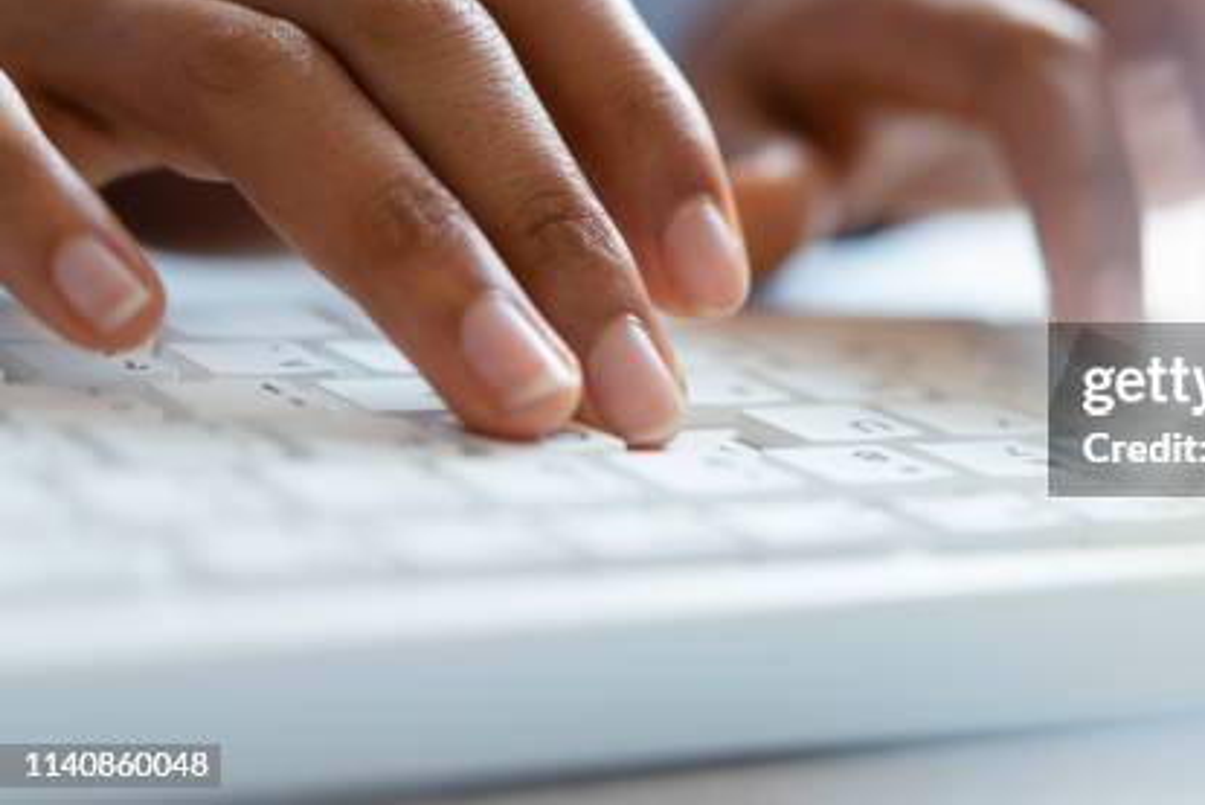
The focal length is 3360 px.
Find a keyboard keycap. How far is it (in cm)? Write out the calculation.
Position in the image: (166, 498)
Edges: (68, 495), (274, 501)
Apparent size = sqrt((274 - 68)^2 + (501 - 495)^2) = 206 px
True size ≈ 1.7 cm
Distance = focal length * true size / apparent size = 3360 * 1.7 / 206 = 27.7 cm
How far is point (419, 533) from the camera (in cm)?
27.9
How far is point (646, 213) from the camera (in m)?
0.354
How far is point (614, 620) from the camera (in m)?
0.273
